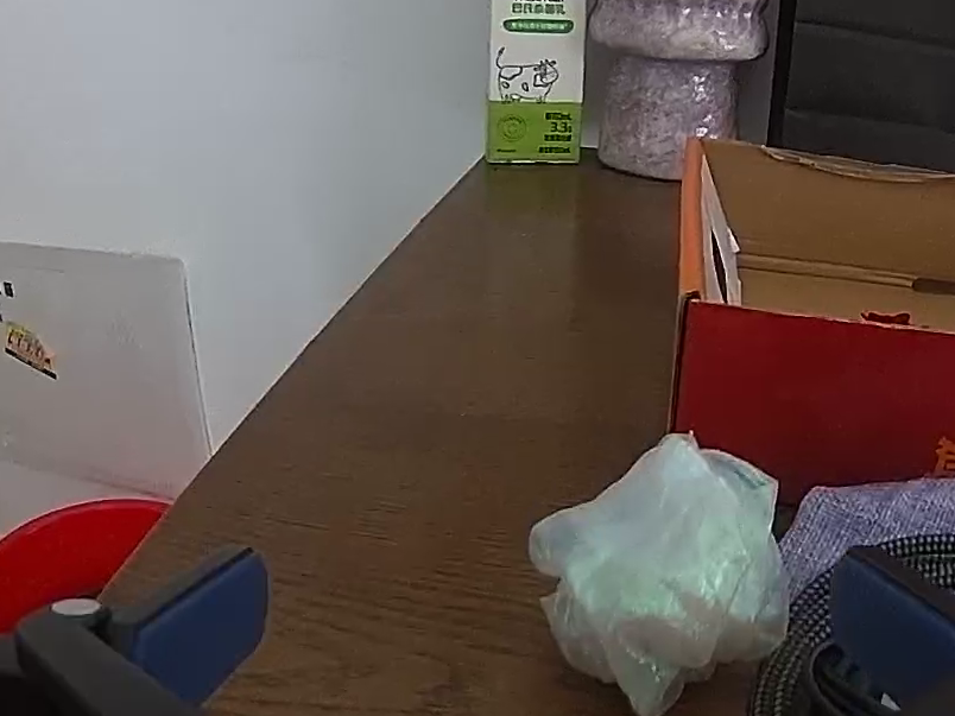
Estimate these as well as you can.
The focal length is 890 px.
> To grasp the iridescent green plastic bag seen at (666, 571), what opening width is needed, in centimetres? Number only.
6.0
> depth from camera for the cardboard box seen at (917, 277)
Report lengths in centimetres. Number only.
47.2
